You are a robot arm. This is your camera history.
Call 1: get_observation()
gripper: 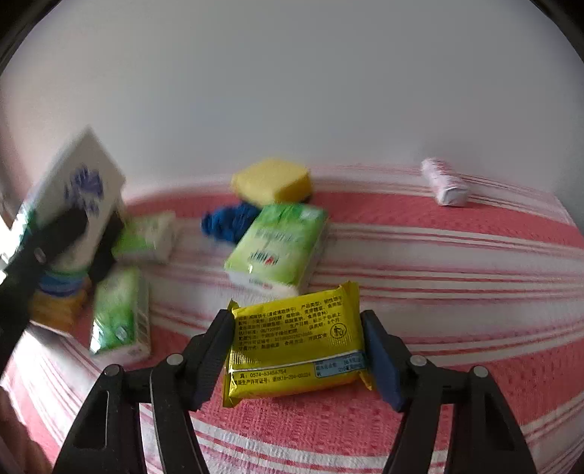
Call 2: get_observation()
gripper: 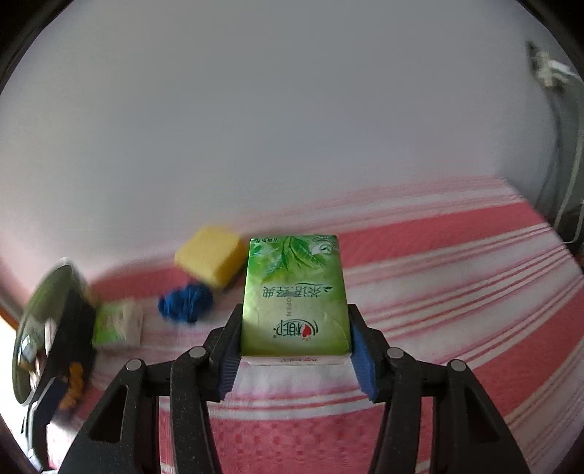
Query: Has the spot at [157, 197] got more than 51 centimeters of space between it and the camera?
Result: No
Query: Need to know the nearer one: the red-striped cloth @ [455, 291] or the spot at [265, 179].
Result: red-striped cloth @ [455, 291]
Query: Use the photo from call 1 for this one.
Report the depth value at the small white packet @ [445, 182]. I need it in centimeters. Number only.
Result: 19.8
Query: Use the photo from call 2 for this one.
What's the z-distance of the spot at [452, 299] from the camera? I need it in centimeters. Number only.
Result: 15.2
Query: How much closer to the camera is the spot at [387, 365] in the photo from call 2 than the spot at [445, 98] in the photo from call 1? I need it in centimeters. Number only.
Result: 13.6
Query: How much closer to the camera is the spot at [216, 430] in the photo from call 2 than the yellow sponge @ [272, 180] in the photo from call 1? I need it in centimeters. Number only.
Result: 9.7
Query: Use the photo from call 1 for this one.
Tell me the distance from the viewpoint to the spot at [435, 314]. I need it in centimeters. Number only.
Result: 13.2
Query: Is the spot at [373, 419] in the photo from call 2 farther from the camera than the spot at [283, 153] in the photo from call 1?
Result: No
